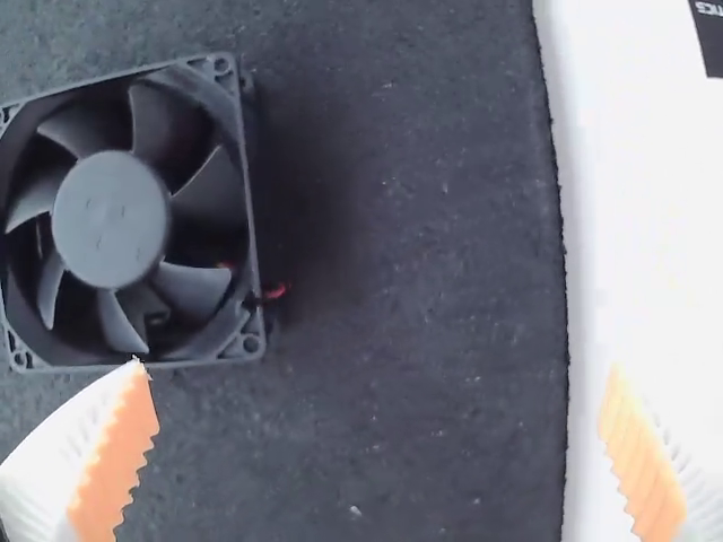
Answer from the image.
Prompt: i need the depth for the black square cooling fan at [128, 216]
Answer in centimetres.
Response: Approximately 17.4 centimetres

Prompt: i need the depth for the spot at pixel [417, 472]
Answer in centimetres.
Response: Approximately 21.7 centimetres

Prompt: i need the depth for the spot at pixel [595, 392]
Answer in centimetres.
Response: Approximately 21.6 centimetres

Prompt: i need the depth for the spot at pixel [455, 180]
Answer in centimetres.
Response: Approximately 20.6 centimetres

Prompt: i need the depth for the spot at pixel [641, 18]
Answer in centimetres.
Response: Approximately 20.4 centimetres

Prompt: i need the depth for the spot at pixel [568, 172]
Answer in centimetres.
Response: Approximately 20.9 centimetres

